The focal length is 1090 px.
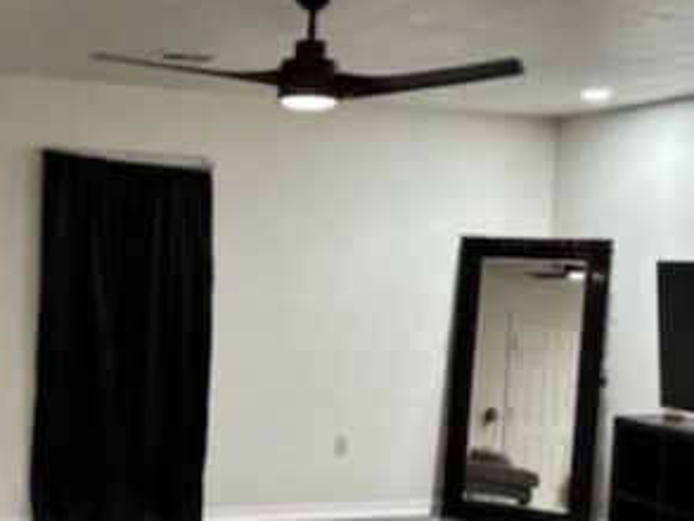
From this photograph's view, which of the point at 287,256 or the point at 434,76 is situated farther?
the point at 287,256

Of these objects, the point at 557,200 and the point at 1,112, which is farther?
the point at 557,200

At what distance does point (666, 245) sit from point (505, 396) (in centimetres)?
127

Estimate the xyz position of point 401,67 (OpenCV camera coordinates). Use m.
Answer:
(0.24, -0.89, 5.26)

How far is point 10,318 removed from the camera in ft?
18.6

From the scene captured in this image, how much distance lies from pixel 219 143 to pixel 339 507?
2.27 m

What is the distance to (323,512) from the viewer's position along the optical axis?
645 centimetres

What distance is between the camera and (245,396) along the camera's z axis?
624 cm

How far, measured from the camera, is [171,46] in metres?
4.80

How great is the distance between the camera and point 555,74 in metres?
5.49

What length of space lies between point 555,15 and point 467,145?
2.62 metres

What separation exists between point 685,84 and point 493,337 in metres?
1.84

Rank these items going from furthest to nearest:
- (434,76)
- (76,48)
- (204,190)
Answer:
(204,190) → (76,48) → (434,76)

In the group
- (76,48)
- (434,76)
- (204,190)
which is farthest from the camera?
(204,190)

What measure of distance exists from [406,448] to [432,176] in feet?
5.43

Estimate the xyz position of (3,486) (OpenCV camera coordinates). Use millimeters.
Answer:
(-1842, 1215, 5645)

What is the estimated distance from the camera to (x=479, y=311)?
6.78 m

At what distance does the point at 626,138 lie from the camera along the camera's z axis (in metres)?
6.57

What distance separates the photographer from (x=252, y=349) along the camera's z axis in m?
6.26

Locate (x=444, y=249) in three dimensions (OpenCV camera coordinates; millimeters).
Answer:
(576, -58, 6793)

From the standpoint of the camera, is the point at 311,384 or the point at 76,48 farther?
the point at 311,384

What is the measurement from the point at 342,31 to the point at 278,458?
281 cm

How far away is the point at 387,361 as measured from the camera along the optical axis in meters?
6.63
